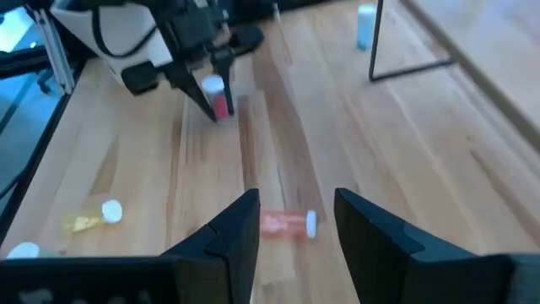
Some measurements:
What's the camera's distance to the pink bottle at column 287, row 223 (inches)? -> 11.7 inches
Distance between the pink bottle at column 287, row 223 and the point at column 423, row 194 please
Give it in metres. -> 0.153 metres
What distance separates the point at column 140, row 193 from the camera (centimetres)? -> 35.4 centimetres
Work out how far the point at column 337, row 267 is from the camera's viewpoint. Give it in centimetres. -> 26.7 centimetres
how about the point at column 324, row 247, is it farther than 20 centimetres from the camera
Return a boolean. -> true
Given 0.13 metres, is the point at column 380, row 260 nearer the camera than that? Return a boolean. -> true
